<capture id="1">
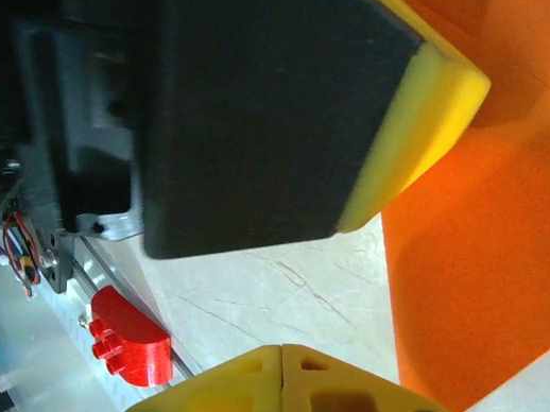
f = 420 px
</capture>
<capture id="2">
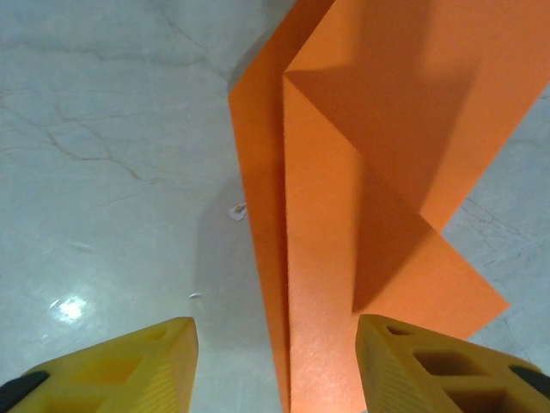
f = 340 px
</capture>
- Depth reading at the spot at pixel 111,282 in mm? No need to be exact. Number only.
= 120
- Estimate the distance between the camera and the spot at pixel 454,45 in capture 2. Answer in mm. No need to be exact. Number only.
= 124
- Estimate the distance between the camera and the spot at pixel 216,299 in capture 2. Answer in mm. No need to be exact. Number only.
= 125
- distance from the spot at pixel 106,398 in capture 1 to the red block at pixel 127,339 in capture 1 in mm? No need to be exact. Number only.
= 142
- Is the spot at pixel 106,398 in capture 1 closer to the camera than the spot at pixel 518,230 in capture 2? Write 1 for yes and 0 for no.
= 0
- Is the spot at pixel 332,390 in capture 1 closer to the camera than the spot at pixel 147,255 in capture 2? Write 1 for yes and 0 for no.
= 1
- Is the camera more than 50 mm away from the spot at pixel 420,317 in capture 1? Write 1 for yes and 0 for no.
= 1
